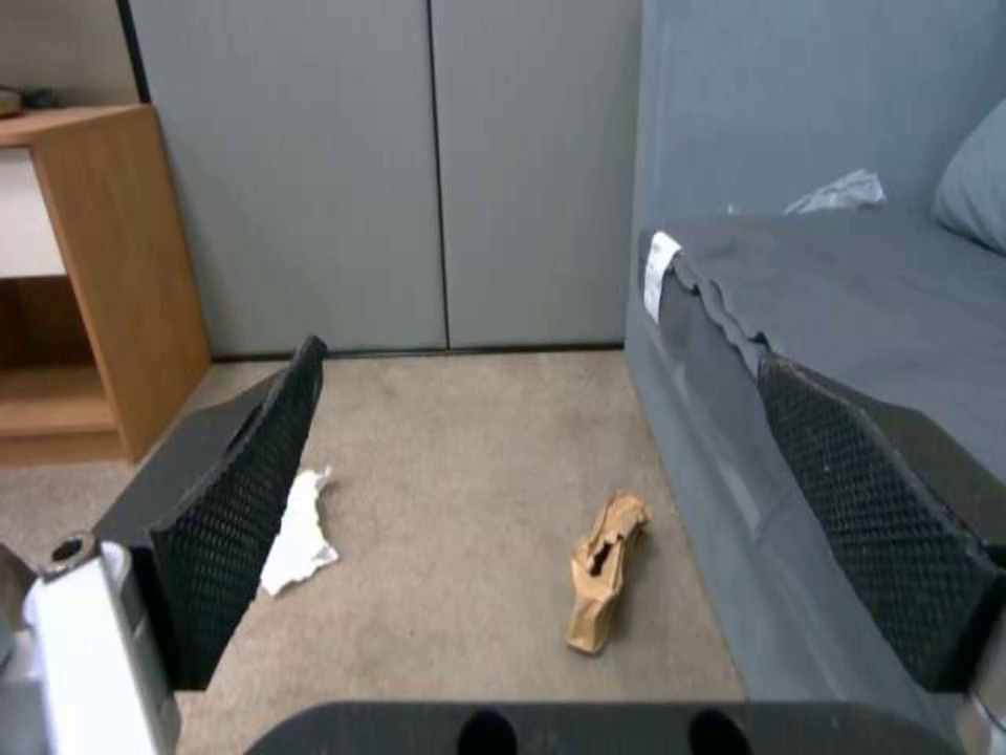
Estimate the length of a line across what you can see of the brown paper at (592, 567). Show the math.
Actual span ≈ 6.2 cm
Opposite edges: (571, 560), (622, 578)
Span in the image = √((622 - 571)² + (578 - 560)²) = 54 px
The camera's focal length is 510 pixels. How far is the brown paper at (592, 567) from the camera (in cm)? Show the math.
Distance = focal length · actual span / span in the image = 510 · 6.2 / 54 = 58.6 cm
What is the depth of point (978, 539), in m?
0.07
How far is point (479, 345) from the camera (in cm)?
114.1
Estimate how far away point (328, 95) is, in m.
0.97
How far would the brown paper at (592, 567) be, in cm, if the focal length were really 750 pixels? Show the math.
Distance = focal length · actual span / span in the image = 750 · 6.2 / 54 = 86.1 cm
